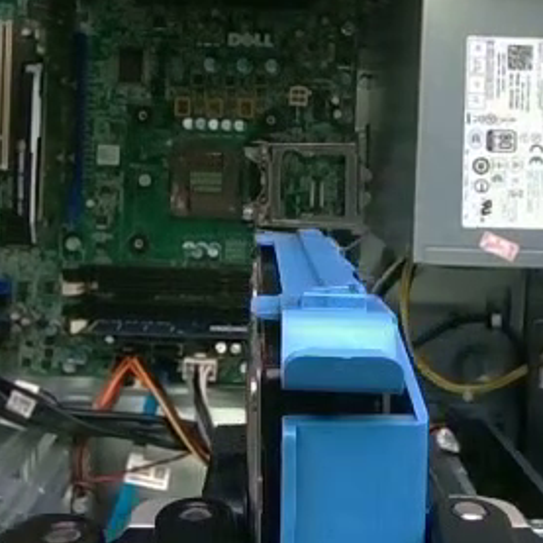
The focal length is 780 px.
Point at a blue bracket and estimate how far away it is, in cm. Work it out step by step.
Location: (353, 467)
Opposite edges: (284, 423), (426, 410)
Size in the image = √((426 − 284)² + (423 − 410)²) = 143 px
True size ≈ 2.1 cm
Distance = focal length × true size ÷ size in the image = 780 × 2.1 ÷ 143 = 11.5 cm
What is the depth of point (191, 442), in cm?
40.4
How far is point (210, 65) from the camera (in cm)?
44.7
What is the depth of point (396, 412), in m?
0.11
